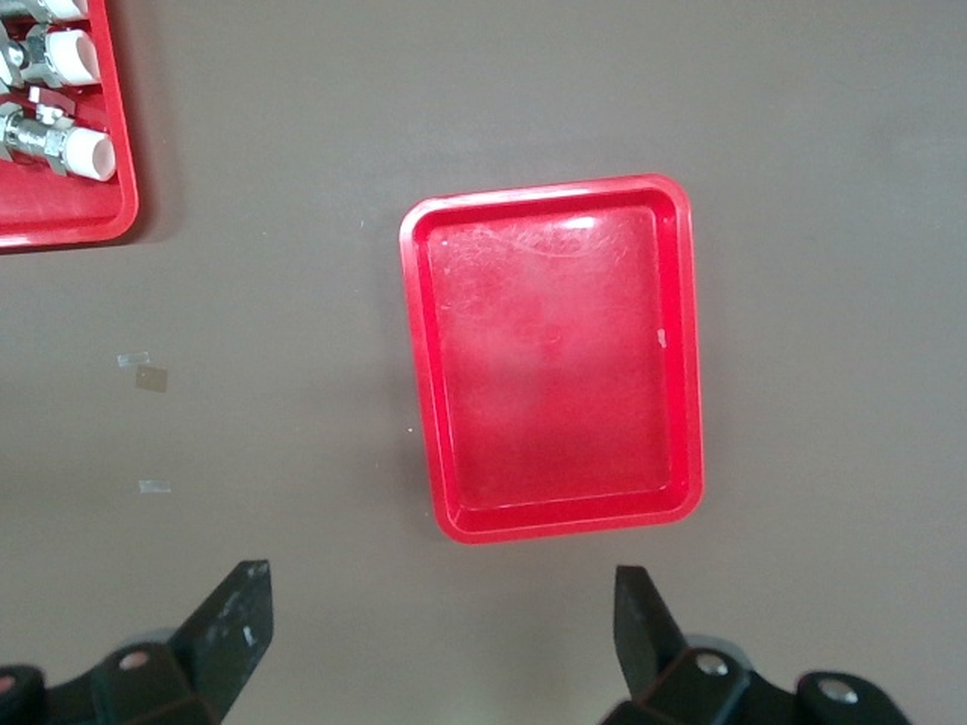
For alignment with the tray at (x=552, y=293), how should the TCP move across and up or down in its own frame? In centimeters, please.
right: 7.7 cm, up: 8.1 cm
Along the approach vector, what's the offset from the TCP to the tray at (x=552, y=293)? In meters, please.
0.408 m
